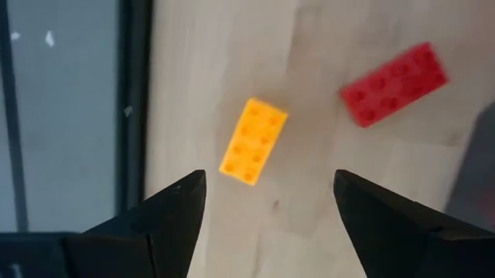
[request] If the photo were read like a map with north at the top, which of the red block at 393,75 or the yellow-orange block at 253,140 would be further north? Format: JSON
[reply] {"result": "the red block"}
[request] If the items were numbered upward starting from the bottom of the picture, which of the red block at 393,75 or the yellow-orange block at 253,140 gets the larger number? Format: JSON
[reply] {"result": "the red block"}
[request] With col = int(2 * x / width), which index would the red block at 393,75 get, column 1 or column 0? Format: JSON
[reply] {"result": "column 1"}
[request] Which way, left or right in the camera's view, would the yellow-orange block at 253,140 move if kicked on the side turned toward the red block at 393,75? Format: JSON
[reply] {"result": "left"}
